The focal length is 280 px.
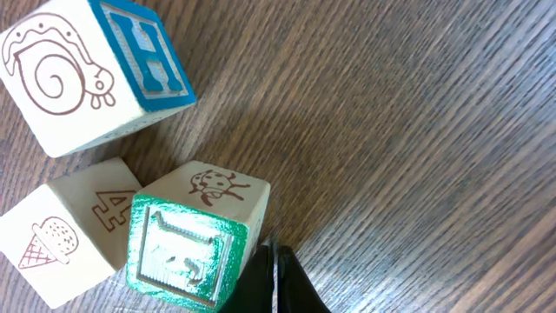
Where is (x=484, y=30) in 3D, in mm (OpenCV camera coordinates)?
(55, -33, 73)

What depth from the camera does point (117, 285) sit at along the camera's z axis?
11.6 centimetres

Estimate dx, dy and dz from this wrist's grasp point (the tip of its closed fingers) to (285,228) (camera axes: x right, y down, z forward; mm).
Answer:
(4, -10, 2)

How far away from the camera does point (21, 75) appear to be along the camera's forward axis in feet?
0.21

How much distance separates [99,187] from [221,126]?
41 mm

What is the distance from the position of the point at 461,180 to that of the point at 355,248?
3.9 cm

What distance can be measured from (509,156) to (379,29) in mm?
52

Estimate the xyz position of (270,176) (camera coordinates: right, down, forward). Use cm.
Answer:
(-0.2, 0.7, 9.3)

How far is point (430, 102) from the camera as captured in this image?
8.0 cm

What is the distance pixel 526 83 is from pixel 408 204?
0.147 ft

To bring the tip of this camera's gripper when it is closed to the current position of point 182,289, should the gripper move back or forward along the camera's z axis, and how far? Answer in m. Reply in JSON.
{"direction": "back", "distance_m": 0.019}

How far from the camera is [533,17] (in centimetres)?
7.1

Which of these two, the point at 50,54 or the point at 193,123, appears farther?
the point at 193,123

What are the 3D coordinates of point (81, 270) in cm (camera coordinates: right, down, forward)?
(-5.3, 3.2, 7.7)

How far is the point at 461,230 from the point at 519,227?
0.052ft

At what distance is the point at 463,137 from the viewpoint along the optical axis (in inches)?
3.16

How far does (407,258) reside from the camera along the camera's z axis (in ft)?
0.30

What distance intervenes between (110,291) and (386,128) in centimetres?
12.6

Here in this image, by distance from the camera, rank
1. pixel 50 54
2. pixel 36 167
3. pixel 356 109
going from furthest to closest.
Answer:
pixel 36 167 → pixel 356 109 → pixel 50 54

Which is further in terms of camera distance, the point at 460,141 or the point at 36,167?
the point at 36,167

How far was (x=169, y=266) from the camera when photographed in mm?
74

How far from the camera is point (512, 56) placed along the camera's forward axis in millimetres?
73

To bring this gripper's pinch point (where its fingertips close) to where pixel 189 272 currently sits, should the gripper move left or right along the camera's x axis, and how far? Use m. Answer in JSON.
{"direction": "left", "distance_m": 0.022}

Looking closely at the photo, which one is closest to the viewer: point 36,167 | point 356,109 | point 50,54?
point 50,54

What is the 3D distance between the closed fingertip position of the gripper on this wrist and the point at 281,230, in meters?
0.01

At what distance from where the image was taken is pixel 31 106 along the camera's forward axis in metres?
0.07

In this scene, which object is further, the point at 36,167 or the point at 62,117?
the point at 36,167
